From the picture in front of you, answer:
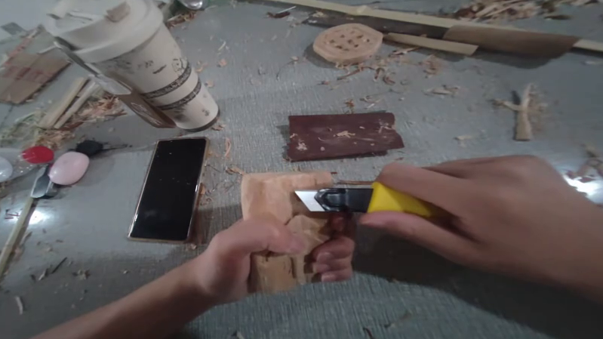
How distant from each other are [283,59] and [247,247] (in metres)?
0.341

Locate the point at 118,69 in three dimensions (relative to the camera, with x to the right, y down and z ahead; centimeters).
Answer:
(-14.5, -10.6, 15.9)

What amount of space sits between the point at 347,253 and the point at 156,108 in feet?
0.805

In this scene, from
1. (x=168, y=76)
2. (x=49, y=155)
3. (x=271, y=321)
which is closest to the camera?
(x=168, y=76)

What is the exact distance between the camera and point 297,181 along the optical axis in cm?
16.4

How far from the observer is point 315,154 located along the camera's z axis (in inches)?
10.45

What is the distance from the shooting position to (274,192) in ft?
0.516

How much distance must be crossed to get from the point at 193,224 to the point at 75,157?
22.0cm

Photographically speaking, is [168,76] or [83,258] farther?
[83,258]

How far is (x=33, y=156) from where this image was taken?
0.845ft

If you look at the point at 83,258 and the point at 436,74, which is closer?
the point at 83,258

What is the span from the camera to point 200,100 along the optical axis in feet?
0.824

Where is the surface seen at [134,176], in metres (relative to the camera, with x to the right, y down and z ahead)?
(-0.217, 0.014, 0.276)

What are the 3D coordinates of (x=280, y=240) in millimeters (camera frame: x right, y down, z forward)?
(-13, 55, 146)

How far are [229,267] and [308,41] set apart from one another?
0.397 meters

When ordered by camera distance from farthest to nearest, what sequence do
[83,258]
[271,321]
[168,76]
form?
[83,258]
[271,321]
[168,76]

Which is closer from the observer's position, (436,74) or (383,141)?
(383,141)

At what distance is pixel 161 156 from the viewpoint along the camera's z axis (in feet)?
0.901

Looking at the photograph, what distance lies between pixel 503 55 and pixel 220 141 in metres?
0.345

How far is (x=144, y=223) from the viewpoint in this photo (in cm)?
24.3

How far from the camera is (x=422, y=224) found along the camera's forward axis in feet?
0.527

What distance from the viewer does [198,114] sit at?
262 millimetres

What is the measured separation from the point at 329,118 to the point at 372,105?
57 millimetres
